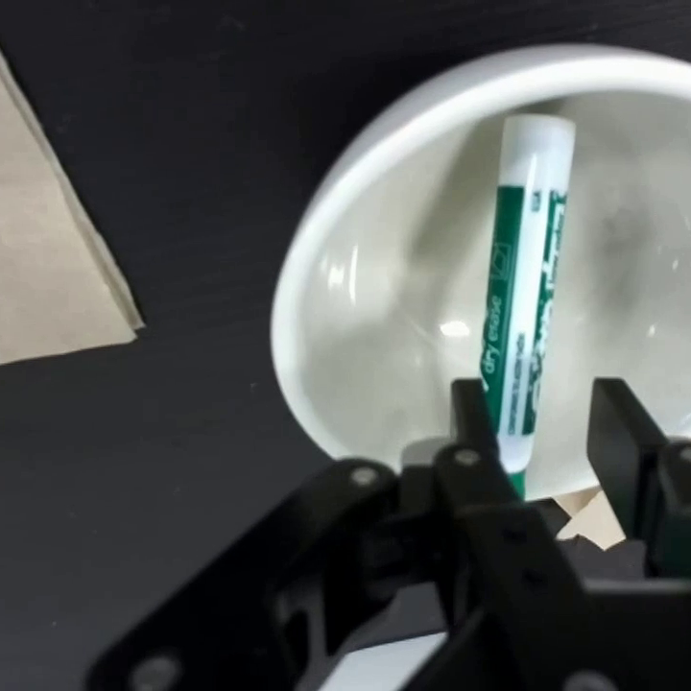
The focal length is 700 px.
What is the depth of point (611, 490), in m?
0.15
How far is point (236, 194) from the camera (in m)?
0.20
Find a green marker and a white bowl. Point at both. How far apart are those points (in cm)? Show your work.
Green marker: pixel (525, 316), depth ~ 17.0 cm
White bowl: pixel (605, 68), depth ~ 11.6 cm
Gap across the image ~ 3.8 cm
Depth gap = 17.0 - 11.6 = 5.4 cm
Distance = sqrt(gap across the image**2 + depth gap**2) = sqrt(3.8**2 + 5.4**2) = 6.6 cm
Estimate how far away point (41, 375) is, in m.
0.23
